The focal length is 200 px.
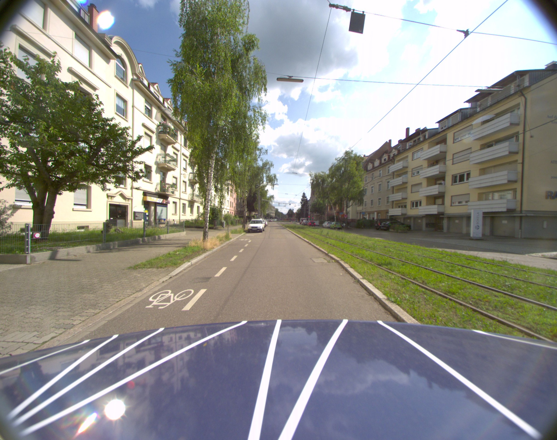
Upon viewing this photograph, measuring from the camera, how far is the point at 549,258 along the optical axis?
1019cm

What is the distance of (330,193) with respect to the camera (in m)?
44.8

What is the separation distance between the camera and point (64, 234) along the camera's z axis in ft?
34.4

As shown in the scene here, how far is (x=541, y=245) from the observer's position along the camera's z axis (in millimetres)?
15187

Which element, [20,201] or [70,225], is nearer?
[20,201]

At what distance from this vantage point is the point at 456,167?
25.9 meters

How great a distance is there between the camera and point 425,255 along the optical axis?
9.46m

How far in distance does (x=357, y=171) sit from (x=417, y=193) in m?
10.3

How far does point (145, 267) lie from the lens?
609 centimetres

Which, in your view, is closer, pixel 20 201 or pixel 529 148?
pixel 20 201

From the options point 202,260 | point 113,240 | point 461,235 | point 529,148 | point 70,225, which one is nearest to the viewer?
point 202,260

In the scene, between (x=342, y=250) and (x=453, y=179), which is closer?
(x=342, y=250)

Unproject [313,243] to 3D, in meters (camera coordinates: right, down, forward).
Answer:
(2.21, 1.35, 12.60)

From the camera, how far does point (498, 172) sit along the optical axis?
21.6 metres

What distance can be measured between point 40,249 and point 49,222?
113 centimetres

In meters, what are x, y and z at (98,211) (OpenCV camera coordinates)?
(-13.32, -0.80, 14.37)

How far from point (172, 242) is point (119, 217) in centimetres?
864

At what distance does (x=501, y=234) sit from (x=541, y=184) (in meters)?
5.54

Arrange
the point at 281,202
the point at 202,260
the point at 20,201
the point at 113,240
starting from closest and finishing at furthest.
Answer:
the point at 202,260 → the point at 113,240 → the point at 20,201 → the point at 281,202

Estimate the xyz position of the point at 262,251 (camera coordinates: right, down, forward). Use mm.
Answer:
(-892, 1511, 10236)

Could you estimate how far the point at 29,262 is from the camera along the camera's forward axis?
217 inches

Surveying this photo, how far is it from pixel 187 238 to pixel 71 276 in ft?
30.3

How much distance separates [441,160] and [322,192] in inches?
837
